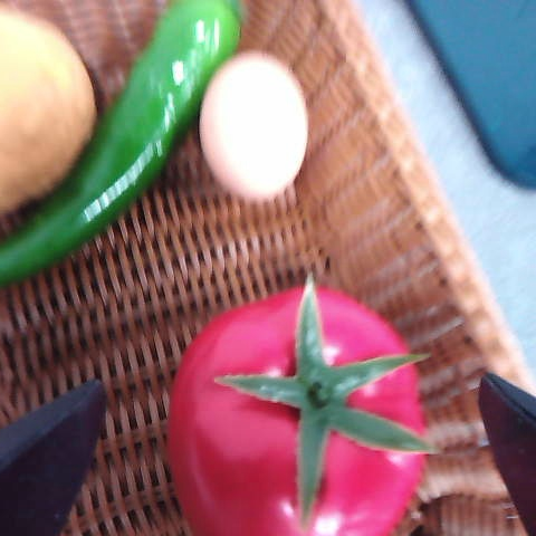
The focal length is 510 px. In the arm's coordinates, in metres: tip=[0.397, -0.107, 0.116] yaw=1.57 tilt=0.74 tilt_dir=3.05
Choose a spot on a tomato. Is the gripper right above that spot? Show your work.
Tomato: pixel (297, 429)
Spot straight below the gripper: (295, 394)
Error right in the picture ≈ 0.001 m
Error up in the picture ≈ -0.009 m
Picture right, in the arm's axes = (cos(yaw), sin(yaw)) = (cos(1.57), sin(1.57)) = (0.001, 1.000)
Picture up, in the arm's axes = (-sin(yaw), cos(yaw)) = (-1.000, 0.001)
Move = error right × picture right + error up × picture up = 0.001 × (0.001, 1.000) + (-0.009) × (-1.000, 0.001) = (0.009, 0.001) m
New position = tip + move = (0.397, -0.107) + (0.009, 0.001) = (0.406, -0.106) m
Length of the move = √(0.009² + 0.001²) = 0.009 m
Lined up (within 0.02 m)? 0.009 < 0.02, so yes
